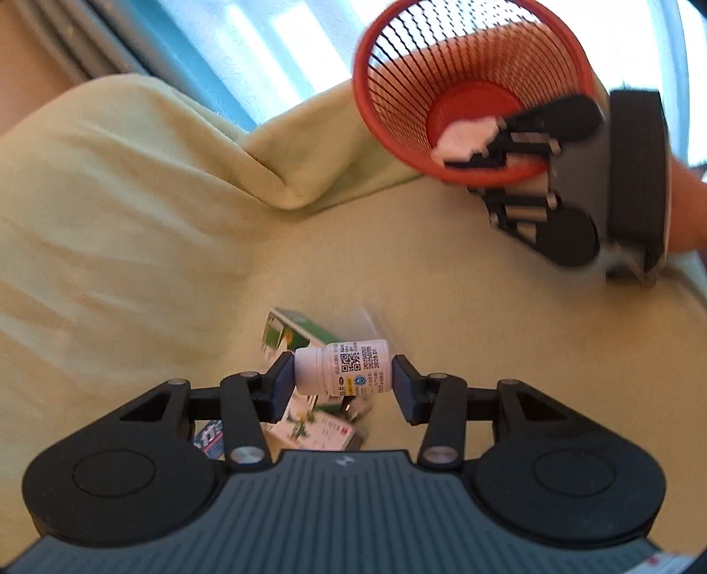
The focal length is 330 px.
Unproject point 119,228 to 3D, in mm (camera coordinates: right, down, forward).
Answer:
(-263, -62, 309)

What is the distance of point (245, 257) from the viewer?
489mm

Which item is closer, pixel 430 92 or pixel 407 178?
pixel 430 92

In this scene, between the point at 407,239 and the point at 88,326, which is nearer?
the point at 88,326

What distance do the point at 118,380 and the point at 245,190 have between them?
34.7 centimetres

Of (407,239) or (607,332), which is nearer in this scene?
(607,332)

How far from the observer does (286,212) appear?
21.81 inches

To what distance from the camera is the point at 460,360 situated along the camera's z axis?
25.0 centimetres

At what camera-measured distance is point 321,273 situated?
0.421 m

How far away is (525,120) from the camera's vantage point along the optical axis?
0.657ft

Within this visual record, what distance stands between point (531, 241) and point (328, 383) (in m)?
0.172

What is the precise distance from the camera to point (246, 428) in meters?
0.070

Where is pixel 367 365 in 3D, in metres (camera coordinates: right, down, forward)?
(0.008, 0.034, 0.131)

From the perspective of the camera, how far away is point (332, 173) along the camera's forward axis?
0.481 metres

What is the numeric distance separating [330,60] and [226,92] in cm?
21.9

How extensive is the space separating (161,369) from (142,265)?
0.123m

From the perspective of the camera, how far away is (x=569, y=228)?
0.180m

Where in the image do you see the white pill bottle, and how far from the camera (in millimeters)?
(343,369), 131 millimeters
